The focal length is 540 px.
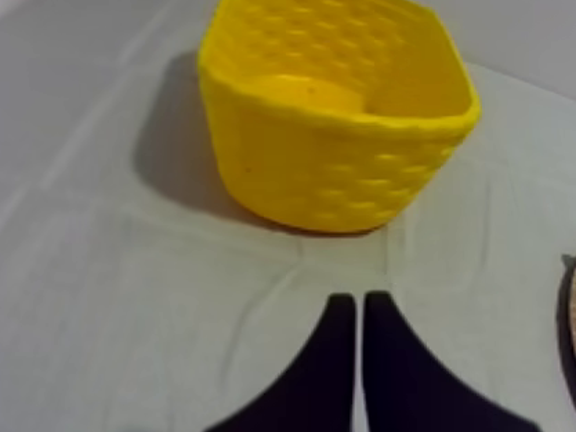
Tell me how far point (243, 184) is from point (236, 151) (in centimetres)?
3.0

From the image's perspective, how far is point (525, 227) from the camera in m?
0.446

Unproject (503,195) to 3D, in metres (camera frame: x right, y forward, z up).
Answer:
(0.203, 0.477, 0.020)

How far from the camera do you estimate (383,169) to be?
33.3 centimetres

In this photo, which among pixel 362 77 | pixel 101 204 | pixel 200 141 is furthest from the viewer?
pixel 362 77

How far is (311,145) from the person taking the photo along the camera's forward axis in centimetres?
31.5

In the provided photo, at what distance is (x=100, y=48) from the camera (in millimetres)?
534

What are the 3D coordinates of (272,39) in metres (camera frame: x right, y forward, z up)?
(-0.017, 0.486, 0.166)

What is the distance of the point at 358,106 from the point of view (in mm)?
513

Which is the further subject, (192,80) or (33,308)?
(192,80)

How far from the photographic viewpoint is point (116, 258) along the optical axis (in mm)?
345

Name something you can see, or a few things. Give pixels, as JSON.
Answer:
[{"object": "basket", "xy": [329, 95]}]

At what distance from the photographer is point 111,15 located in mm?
597

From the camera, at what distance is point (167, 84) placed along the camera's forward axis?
19.74 inches

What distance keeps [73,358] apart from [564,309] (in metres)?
0.355

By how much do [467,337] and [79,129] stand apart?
35.4 centimetres

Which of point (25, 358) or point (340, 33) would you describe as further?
point (340, 33)

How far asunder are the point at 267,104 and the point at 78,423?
0.678 ft
